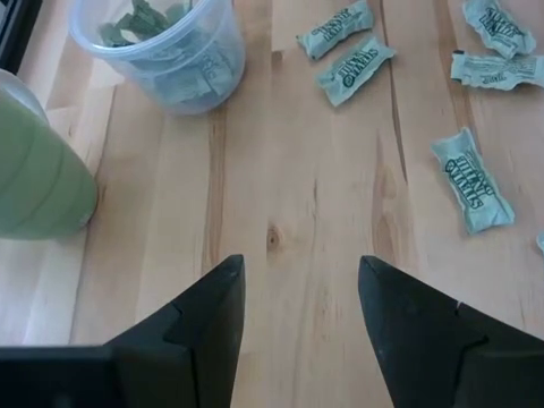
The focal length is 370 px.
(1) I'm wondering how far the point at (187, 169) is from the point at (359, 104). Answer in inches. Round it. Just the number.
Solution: 5
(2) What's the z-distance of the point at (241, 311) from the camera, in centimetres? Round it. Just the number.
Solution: 10
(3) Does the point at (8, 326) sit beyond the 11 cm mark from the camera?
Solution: yes
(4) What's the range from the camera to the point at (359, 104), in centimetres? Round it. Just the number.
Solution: 25
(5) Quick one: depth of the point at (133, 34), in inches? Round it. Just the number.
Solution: 10
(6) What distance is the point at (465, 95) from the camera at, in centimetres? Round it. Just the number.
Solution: 23
